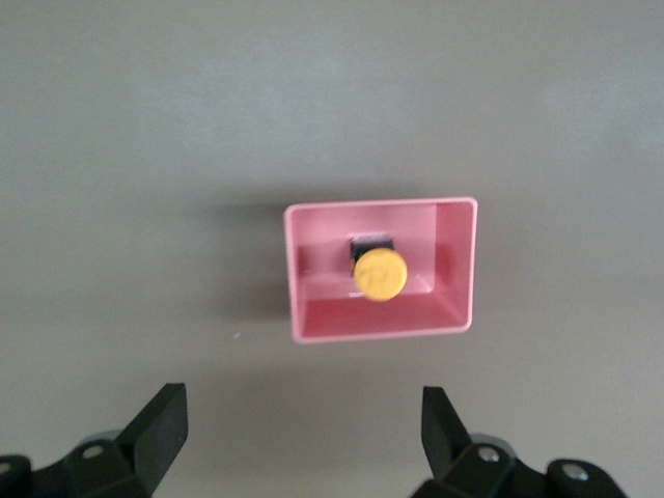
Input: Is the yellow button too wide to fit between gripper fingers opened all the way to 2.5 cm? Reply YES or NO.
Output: YES
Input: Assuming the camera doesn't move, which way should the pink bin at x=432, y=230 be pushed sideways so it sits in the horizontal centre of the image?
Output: left
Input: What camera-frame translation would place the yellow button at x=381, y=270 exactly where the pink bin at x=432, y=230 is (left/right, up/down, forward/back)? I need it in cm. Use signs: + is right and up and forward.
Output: [5.6, 3.3, 7.8]
